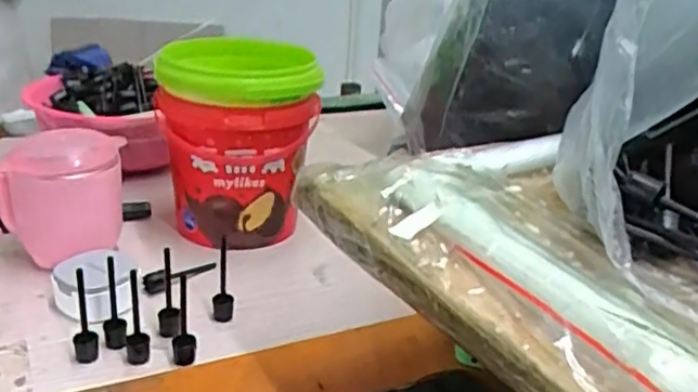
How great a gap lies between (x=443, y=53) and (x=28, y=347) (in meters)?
0.34

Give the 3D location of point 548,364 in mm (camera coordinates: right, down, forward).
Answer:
(66, 55, 224)

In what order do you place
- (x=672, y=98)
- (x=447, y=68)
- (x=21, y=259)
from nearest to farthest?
(x=672, y=98) → (x=447, y=68) → (x=21, y=259)

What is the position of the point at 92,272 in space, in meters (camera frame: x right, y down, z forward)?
(-0.181, 0.054, 0.482)

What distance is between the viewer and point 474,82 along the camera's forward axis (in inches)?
18.52

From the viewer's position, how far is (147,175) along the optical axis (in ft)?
2.26

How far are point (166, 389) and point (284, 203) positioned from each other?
199 millimetres

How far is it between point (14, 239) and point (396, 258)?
0.38m

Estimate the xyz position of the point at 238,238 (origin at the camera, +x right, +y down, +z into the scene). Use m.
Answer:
(-0.091, 0.035, 0.563)

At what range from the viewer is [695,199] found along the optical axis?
0.31m

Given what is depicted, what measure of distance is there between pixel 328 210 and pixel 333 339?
143 millimetres

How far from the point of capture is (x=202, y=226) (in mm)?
563

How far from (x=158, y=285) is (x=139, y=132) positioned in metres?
0.21

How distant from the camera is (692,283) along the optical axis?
277mm

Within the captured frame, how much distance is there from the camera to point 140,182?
2.261ft

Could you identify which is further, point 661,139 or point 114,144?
point 114,144

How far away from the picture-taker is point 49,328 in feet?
1.50

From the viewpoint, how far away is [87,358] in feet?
1.40

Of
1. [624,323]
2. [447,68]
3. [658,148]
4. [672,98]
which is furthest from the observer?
[447,68]

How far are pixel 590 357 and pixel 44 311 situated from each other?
0.38 metres

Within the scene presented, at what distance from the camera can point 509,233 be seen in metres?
0.28

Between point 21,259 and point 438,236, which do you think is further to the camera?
point 21,259

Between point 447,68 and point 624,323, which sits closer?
point 624,323
